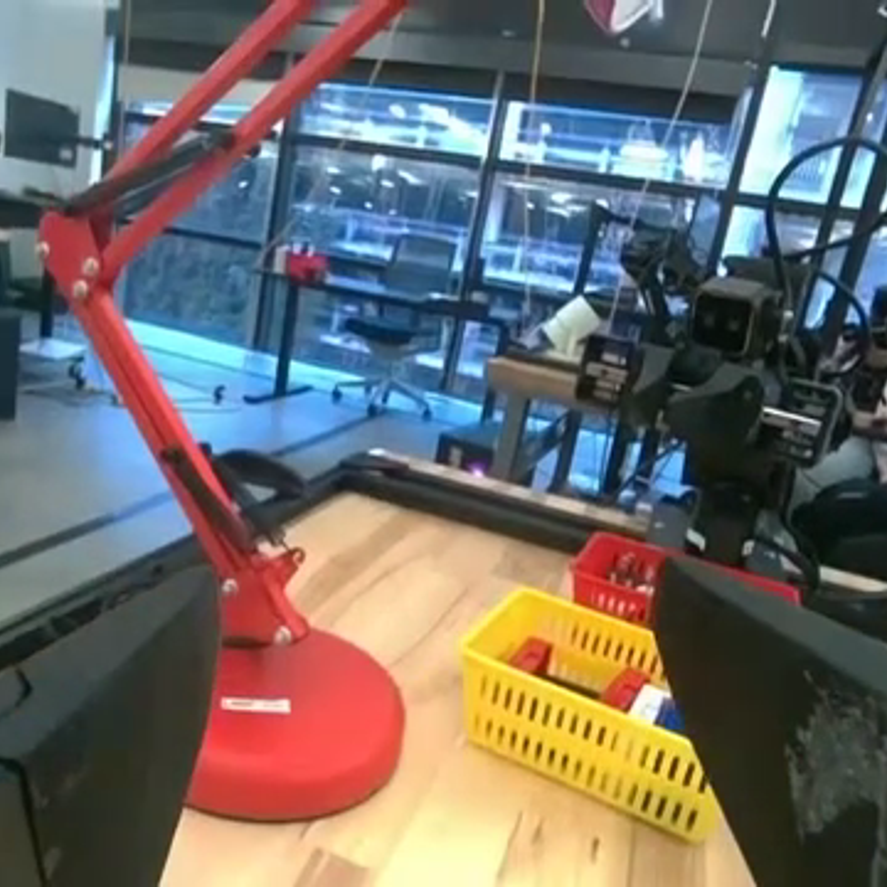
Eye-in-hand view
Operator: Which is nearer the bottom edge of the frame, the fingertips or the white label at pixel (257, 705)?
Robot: The white label at pixel (257, 705)
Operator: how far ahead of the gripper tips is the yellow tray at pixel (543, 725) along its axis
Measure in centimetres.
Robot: 24 cm
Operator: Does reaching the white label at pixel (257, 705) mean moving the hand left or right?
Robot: Left
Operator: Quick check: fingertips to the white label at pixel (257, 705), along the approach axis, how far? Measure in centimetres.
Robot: 23 cm
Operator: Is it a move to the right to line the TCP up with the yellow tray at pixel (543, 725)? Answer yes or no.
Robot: Yes
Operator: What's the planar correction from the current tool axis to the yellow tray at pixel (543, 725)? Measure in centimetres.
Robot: Right: 7 cm; down: 21 cm
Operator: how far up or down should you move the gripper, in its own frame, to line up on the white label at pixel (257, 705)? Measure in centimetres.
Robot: Down: 20 cm
